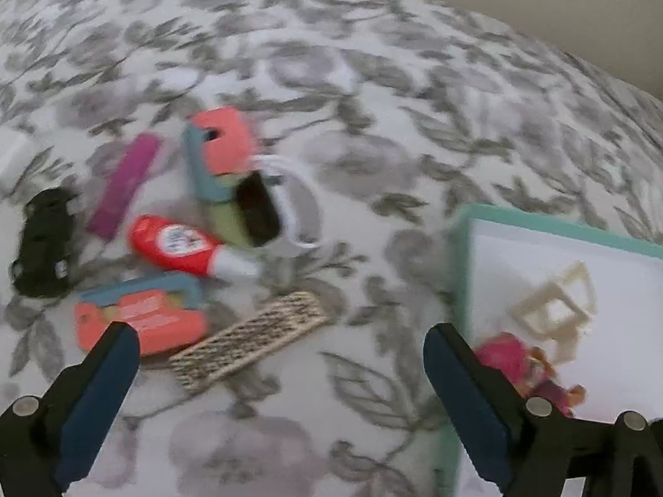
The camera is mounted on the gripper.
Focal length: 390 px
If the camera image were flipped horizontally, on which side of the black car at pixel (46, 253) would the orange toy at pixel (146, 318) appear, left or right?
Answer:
Left
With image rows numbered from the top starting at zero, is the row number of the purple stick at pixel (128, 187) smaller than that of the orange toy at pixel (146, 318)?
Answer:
Yes
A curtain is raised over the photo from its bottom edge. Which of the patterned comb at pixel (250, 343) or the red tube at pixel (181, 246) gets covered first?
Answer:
The patterned comb
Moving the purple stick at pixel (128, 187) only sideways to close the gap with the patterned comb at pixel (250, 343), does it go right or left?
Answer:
Right
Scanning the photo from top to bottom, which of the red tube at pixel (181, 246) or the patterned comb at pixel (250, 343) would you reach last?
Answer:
The patterned comb
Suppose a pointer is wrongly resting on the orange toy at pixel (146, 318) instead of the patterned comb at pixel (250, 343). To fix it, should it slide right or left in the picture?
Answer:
Right
